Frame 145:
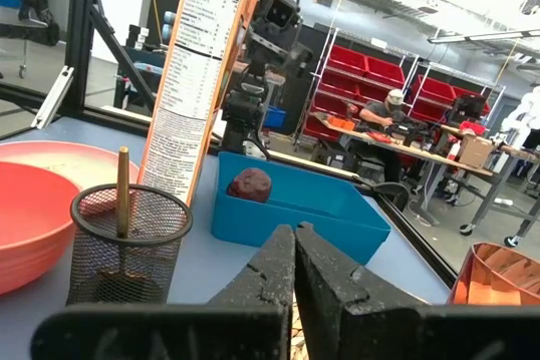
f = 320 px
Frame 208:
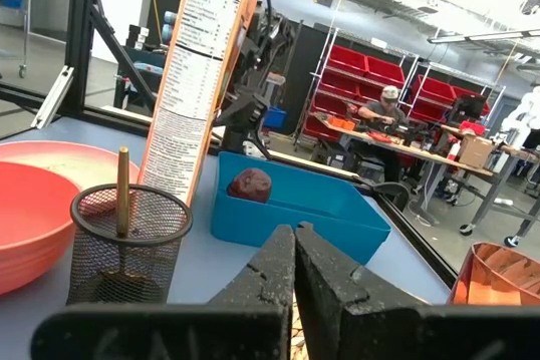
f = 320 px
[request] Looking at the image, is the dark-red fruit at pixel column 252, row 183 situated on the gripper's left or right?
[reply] left
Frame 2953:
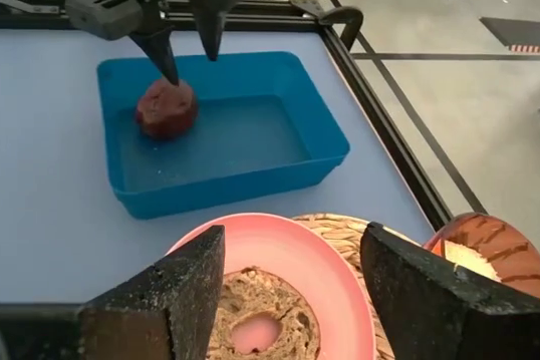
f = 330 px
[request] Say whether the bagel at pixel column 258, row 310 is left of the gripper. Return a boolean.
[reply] true
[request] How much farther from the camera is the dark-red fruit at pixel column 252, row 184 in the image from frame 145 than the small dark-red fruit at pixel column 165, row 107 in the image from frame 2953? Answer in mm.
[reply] 159 mm
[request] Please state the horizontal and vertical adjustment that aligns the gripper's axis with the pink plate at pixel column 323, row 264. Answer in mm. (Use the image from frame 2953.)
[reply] 52 mm to the right and 131 mm down
